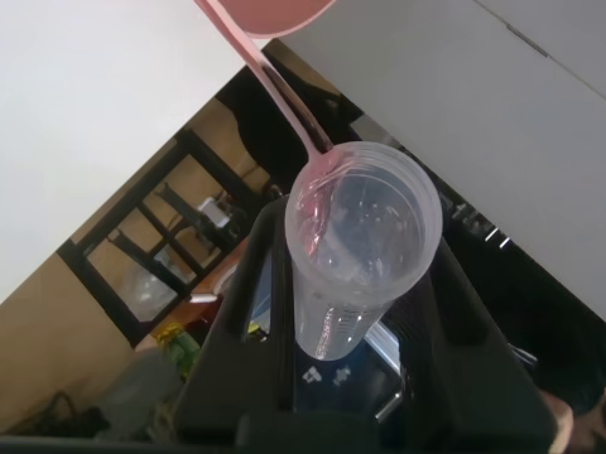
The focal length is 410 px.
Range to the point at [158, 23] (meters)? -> Approximately 0.266 m.
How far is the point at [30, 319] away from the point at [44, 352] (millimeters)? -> Estimated: 343 mm.
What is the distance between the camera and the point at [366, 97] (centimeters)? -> Its depth is about 66.8 cm.
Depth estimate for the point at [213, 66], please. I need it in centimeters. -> The camera is 33.7 cm from the point at [213, 66].
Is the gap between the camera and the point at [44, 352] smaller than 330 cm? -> yes
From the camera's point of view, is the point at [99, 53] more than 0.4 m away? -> no
